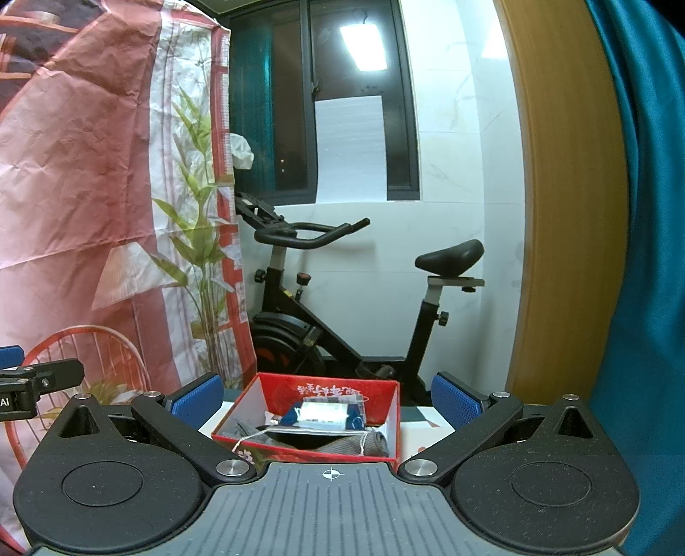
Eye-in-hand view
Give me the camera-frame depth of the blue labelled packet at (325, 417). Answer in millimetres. Close to 585 millimetres.
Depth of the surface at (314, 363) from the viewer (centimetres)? Close to 123.9 centimetres.
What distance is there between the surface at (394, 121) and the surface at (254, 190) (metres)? Roughly 0.799 metres.
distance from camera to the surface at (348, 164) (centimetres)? The surface at (348, 164) sits about 141.9 centimetres away.
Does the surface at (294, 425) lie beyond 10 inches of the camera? yep
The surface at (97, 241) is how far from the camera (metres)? Depth: 0.524 metres.
